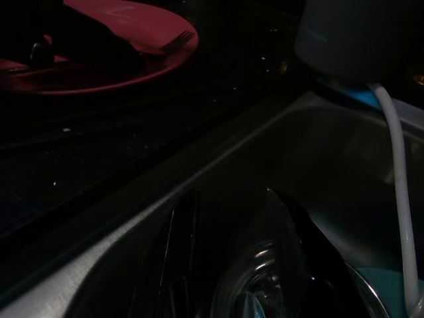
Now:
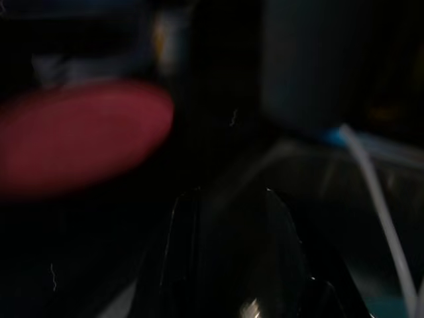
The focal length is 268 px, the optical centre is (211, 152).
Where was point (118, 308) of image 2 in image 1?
[120, 221]
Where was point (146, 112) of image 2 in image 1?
[169, 29]
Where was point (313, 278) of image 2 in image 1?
on the gripper
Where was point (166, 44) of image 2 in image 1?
out of view
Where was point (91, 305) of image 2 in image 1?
[93, 211]
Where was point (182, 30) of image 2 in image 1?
out of view
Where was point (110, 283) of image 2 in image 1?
[116, 193]
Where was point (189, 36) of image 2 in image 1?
out of view
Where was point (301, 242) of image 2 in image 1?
on the gripper
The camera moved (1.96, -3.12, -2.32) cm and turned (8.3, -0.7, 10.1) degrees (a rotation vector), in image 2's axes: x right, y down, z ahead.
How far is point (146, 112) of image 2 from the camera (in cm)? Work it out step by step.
In image 1: (169, 29)
Lens distortion: small
Without the rotation = (169, 29) rotated by (-8.3, 0.7, -10.1) degrees = (158, 82)
Disparity in y = 82 - 112 = -30 px
Pixels from centre = 82 - 152 = -70 px
Depth = (focal length · move down - pixels from centre · move ahead) / disparity = (268 · (-3.12) - (-70) · (-2.32)) / (-30) = (-836.16 - 162.4) / (-30) = -998.56 / (-30) = 33.3 cm
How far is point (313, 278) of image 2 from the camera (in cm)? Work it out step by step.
In image 1: it moves with the camera, so can't triangulate
Depth by eye ≈ 6.8 cm
